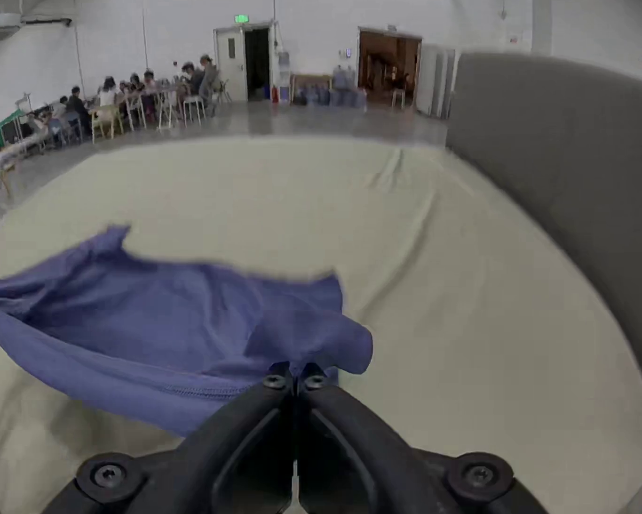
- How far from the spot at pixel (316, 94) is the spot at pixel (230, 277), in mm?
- The Euclidean distance from the spot at pixel (230, 277) to the spot at pixel (316, 94) measures 6210 mm.
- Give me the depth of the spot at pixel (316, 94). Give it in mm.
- The depth of the spot at pixel (316, 94) is 5387 mm.
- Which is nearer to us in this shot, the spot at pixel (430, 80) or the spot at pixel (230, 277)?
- Between the spot at pixel (430, 80) and the spot at pixel (230, 277), the one that comes first in depth is the spot at pixel (230, 277).
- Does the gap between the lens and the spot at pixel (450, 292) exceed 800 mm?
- no
